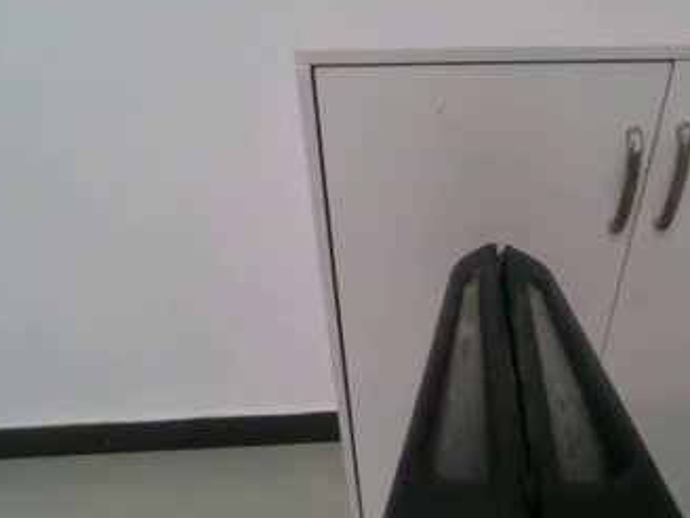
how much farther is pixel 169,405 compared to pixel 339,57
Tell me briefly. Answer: Close to 58.4 cm.
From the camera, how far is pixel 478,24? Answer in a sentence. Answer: Its depth is about 42.7 cm.
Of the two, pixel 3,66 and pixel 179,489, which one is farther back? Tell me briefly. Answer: Looks like pixel 179,489.
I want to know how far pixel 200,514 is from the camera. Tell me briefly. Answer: Close to 96.2 cm.
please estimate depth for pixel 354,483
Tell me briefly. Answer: 67.4 cm or so.
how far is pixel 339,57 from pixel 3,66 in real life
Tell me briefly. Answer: ~42.4 cm
